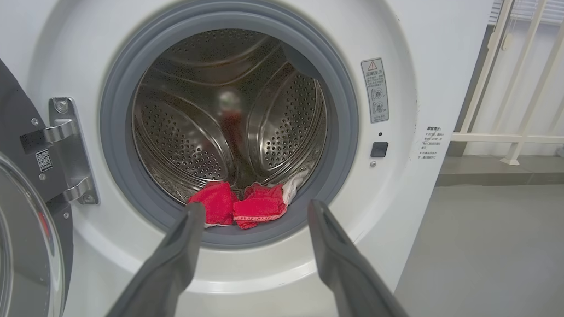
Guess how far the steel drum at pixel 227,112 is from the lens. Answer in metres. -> 0.694
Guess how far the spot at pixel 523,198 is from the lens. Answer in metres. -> 1.382
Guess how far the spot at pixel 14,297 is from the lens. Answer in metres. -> 0.201
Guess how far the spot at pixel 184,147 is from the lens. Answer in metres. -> 0.711
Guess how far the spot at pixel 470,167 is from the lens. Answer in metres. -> 1.566
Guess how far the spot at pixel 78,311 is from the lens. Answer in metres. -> 0.375
